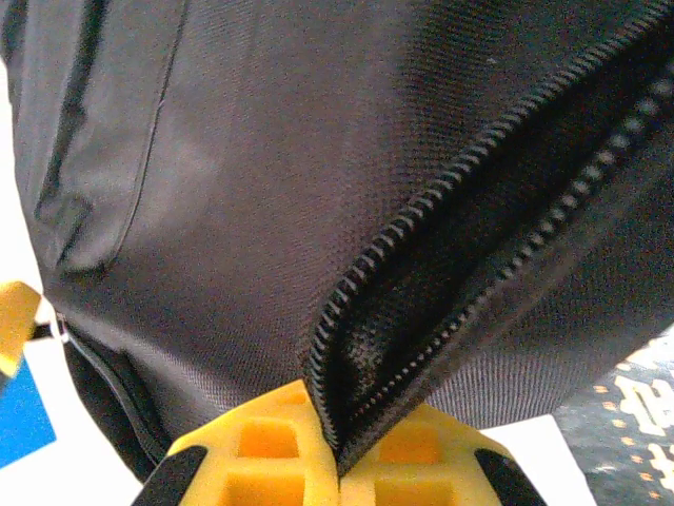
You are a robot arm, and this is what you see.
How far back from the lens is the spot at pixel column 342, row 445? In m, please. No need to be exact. 0.06
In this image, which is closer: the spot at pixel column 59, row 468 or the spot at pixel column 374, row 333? spot at pixel column 374, row 333
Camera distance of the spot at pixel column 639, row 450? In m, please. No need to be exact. 0.18
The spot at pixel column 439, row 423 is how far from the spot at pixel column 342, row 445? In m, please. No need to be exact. 0.02
